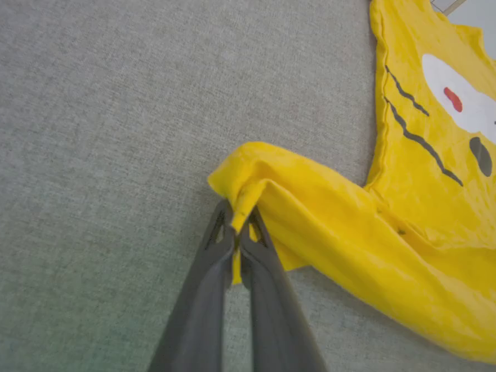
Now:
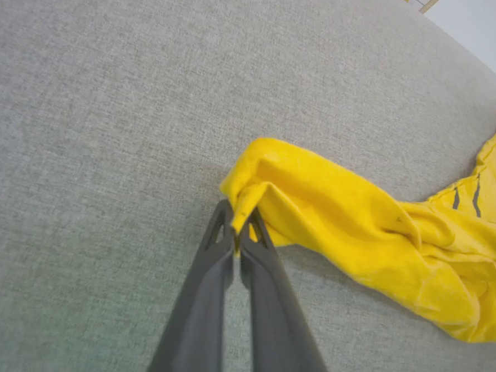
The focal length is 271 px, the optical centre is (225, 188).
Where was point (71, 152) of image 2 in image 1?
[76, 183]
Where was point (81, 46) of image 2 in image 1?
[89, 64]
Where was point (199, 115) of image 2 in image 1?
[214, 141]
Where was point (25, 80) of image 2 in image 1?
[28, 102]
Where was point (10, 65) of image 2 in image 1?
[13, 85]
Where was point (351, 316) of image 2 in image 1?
[369, 359]
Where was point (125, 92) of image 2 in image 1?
[135, 115]
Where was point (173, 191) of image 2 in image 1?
[183, 225]
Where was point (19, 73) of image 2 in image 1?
[21, 94]
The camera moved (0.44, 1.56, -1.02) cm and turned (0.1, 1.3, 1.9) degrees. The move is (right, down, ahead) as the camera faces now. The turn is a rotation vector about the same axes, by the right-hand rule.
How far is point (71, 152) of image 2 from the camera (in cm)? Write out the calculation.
In image 1: (76, 183)
Lens distortion: small
Corrected for the turn = (76, 183) rotated by (-0.1, -1.3, -1.9) degrees = (68, 189)
Parallax in y = 189 − 152 = 37 px
Pixels from centre = 189 − 188 = 1 px
Depth = (focal length × move down − pixels from centre × move ahead) ÷ parallax = (271 × 1.56 − 1 × (-1.02)) ÷ 37 = (422.76 − (-1.02)) ÷ 37 = 423.78 ÷ 37 = 11.5 cm
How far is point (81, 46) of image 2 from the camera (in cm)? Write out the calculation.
In image 1: (89, 64)
Lens distortion: small
Corrected for the turn = (89, 64) rotated by (-0.1, -1.3, -1.9) degrees = (77, 68)
Parallax in y = 68 − 46 = 22 px
Pixels from centre = 68 − 188 = -120 px
Depth = (focal length × move down − pixels from centre × move ahead) ÷ parallax = (271 × 1.56 − (-120) × (-1.02)) ÷ 22 = (422.76 − 122.4) ÷ 22 = 300.36 ÷ 22 = 13.7 cm
